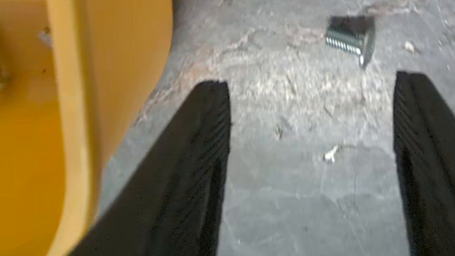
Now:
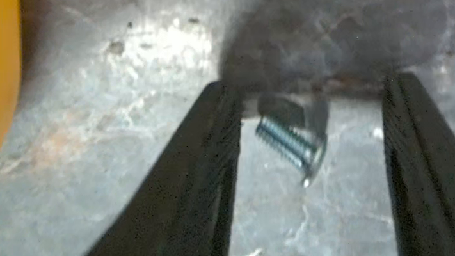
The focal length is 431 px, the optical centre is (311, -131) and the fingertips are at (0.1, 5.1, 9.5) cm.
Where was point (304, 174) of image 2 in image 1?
[362, 76]
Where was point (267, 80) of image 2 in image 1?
[326, 13]
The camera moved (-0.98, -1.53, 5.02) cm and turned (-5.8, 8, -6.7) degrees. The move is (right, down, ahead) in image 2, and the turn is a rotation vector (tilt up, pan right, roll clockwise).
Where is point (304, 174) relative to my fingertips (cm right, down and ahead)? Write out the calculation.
Same point in image 1: (362, 76)
Lens distortion: small
Without the rotation = (362, 76) rotated by (5.8, -8, 6.7) degrees = (280, 25)
Parallax in y = 25 - 174 = -149 px
Pixels from centre = 25 - (-131) = 156 px
Depth = (focal length * move down - pixels from centre * move ahead) / parallax = (431 * (-1.53) - 156 * 5.02) / (-149) = (-659.43 - 783.12) / (-149) = -1442.55 / (-149) = 9.7 cm
Right of the camera: about -0.2 cm
Down from the camera: about 6.4 cm
From the fingertips = (right, down, depth) - fingertips = (-0.2, 6.4, 9.7) - (0.1, 5.1, 9.5) = (-0.3, 1.3, 0.2) cm
Between the fingers? maybe
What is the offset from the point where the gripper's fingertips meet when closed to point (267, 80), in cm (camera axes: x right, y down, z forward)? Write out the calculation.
Same point in image 1: (326, 13)
Lens distortion: small
Without the rotation = (326, 13) rotated by (5.8, -8, 6.7) degrees = (252, -36)
Parallax in y = -36 - 80 = -116 px
Pixels from centre = -36 - (-131) = 95 px
Depth = (focal length * move down - pixels from centre * move ahead) / parallax = (431 * (-1.53) - 95 * 5.02) / (-116) = (-659.43 - 476.9) / (-116) = -1136.33 / (-116) = 9.8 cm
Right of the camera: about -1.0 cm
Down from the camera: about 4.5 cm
From the fingertips = (right, down, depth) - fingertips = (-1.0, 4.5, 9.8) - (0.1, 5.1, 9.5) = (-1.1, -0.6, 0.3) cm
Between the fingers? maybe
